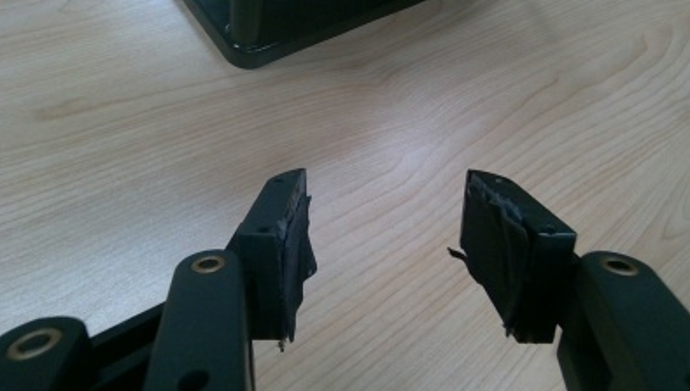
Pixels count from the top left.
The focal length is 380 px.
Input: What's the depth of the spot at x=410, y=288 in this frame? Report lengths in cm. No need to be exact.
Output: around 19 cm
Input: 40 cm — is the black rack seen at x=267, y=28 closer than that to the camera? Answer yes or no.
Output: yes
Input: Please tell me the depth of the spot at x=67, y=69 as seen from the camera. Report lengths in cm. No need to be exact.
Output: around 18 cm
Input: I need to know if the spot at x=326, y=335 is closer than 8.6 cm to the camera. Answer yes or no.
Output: no
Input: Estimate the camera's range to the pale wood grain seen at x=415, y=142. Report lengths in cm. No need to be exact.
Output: around 22 cm
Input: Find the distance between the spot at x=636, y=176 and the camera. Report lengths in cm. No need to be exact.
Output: around 26 cm
